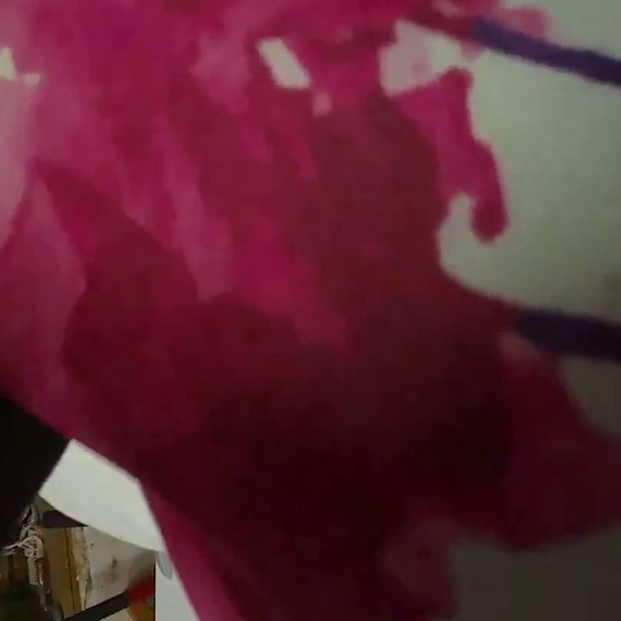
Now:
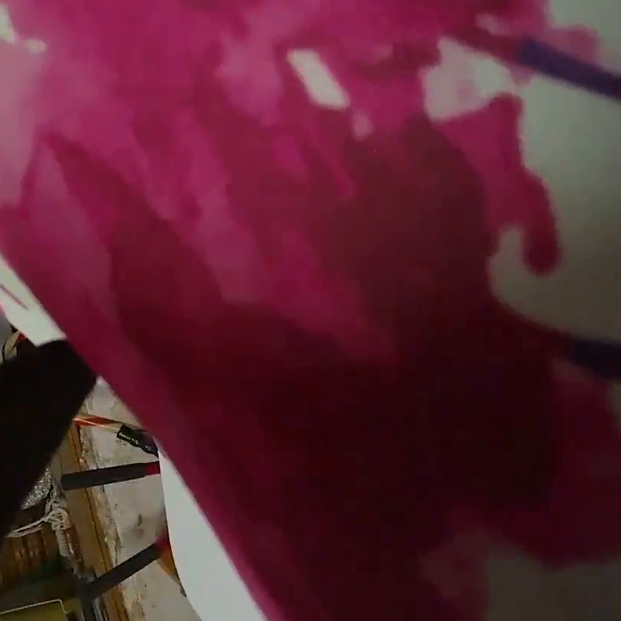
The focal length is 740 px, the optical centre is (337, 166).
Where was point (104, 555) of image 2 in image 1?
[74, 593]
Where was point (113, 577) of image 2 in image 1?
[82, 619]
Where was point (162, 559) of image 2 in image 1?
[133, 609]
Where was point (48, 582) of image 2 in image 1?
[12, 606]
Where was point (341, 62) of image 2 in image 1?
moved
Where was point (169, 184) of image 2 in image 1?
moved
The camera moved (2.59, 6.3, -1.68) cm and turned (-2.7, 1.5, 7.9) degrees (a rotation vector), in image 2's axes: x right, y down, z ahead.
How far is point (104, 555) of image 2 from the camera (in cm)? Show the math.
Same point in image 1: (74, 593)
Lens distortion: too large to triangulate
Estimated depth ≈ 138.9 cm
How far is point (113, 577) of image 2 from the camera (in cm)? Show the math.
Same point in image 1: (82, 619)
Lens distortion: too large to triangulate
Estimated depth ≈ 125.0 cm
